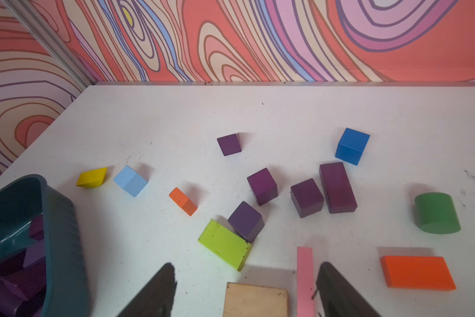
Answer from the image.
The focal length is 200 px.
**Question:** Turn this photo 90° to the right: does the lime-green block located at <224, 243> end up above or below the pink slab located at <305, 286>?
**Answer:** Above.

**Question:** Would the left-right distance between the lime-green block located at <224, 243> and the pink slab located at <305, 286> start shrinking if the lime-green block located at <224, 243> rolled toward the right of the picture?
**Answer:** Yes.

